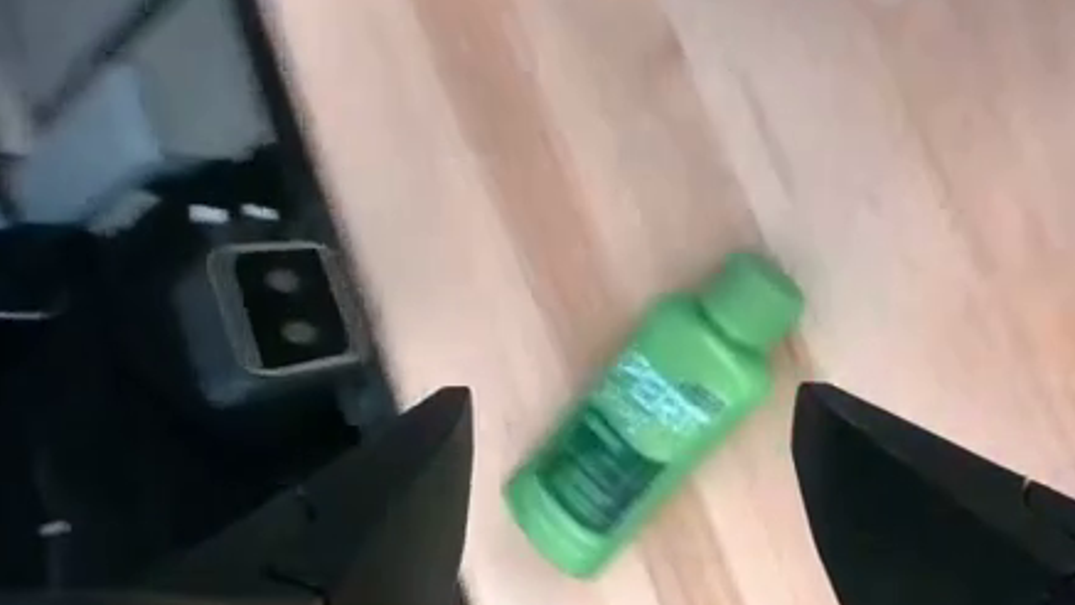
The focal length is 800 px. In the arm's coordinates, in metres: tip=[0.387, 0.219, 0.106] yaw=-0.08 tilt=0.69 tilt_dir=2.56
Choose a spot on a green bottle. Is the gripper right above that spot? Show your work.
Green bottle: at (685, 384)
Going straight down, the gripper lands at: (871, 350)
Gap right in the picture: about -0.036 m
Gap up in the picture: about -0.008 m
Picture right, in the arm's axes = (cos(yaw), sin(yaw)) = (cos(-0.08), sin(-0.08)) = (0.997, -0.080)
Picture up, in the arm's axes = (-sin(yaw), cos(yaw)) = (0.080, 0.997)
Move = gap right * picture right + gap up * picture up = -0.036 * (0.997, -0.080) + (-0.008) * (0.080, 0.997) = (-0.037, -0.005) m
Goal = tip + move = (0.387, 0.219) + (-0.037, -0.005) = (0.350, 0.214) m
Length of the move = sqrt((-0.037)^2 + (-0.005)^2) = 0.037 m
Lined up (within 0.02 m)? 0.037 >= 0.02, so no
